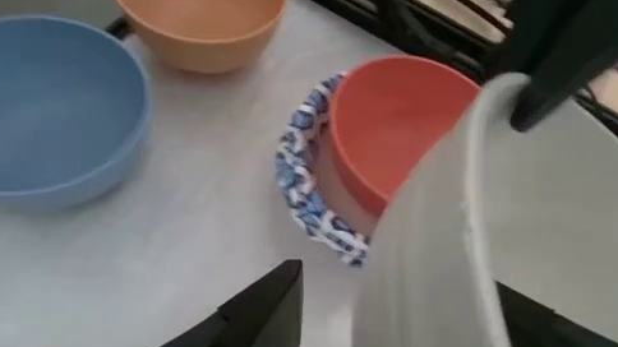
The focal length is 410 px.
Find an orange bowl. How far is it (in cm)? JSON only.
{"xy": [203, 19], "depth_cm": 41.5}
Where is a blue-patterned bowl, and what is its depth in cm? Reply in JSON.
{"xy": [328, 230], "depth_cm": 29.8}
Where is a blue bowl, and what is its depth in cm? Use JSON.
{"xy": [36, 98], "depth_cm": 32.9}
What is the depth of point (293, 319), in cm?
8.8
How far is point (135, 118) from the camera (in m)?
0.318
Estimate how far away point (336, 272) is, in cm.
36.2
